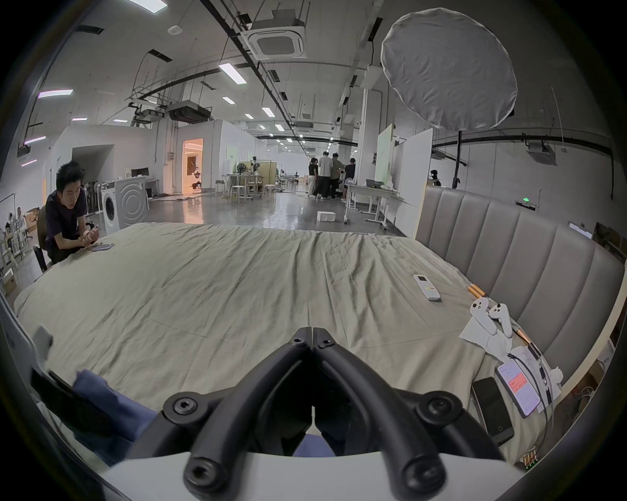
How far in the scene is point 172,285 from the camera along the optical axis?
42.0 centimetres

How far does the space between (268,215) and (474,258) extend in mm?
3612

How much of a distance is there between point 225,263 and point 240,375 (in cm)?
41.3

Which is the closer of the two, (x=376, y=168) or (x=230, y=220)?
(x=230, y=220)

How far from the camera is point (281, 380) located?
0.207 feet

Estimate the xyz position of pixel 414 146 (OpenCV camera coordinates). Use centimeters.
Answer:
(171.3, -176.4, 251.6)

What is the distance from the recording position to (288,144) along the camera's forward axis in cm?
660.4

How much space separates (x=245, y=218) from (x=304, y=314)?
10.849ft

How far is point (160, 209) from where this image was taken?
3860 mm

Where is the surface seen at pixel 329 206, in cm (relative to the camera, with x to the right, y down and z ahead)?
(42.9, -124.7, 509.5)

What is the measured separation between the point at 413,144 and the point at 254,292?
3.436 meters

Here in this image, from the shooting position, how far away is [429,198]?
0.893 m

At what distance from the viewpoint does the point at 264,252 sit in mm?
690

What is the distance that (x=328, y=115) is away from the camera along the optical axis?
6404 mm

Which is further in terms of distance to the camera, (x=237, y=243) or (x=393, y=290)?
(x=237, y=243)

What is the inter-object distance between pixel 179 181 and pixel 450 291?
27.627ft

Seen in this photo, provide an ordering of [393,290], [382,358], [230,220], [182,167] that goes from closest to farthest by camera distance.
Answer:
[382,358] → [393,290] → [230,220] → [182,167]

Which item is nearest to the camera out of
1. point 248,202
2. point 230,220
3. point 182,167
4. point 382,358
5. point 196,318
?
point 382,358

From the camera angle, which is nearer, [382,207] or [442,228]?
[442,228]

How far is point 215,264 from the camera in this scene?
565mm

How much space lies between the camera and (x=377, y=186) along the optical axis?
336.5 cm

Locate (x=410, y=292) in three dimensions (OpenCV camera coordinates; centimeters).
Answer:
(29.6, 12.8, 51.1)
